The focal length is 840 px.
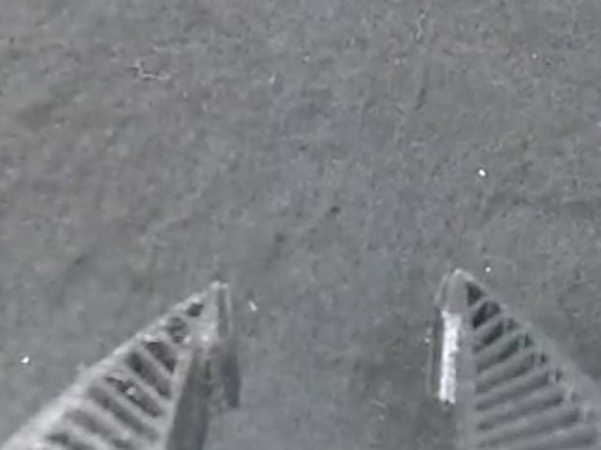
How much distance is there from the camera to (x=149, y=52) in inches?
7.11

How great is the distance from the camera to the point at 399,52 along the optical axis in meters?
0.179

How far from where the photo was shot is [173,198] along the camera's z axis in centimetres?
17.5

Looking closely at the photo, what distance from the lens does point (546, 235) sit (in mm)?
171

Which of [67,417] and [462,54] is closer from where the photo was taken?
[67,417]

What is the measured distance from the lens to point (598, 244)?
171 millimetres

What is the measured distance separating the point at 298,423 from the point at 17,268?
2.55 inches

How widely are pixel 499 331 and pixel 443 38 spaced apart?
0.265ft

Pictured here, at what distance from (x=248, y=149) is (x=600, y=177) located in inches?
2.87

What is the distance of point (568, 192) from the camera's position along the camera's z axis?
17.3 cm

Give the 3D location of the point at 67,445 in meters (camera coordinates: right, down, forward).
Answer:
(-0.026, 0.024, 0.094)

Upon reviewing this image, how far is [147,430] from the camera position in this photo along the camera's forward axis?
98 mm

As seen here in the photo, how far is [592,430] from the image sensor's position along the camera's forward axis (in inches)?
3.85

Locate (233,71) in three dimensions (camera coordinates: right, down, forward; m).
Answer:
(-0.014, -0.033, 0.179)

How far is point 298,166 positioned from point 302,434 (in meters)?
0.054

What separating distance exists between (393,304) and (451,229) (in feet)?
0.064

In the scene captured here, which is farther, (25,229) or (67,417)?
(25,229)

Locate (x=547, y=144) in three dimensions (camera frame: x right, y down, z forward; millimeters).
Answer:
(52, -17, 175)

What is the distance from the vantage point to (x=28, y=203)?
0.576 feet

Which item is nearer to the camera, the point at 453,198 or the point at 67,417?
the point at 67,417

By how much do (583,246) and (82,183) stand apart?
0.339 feet
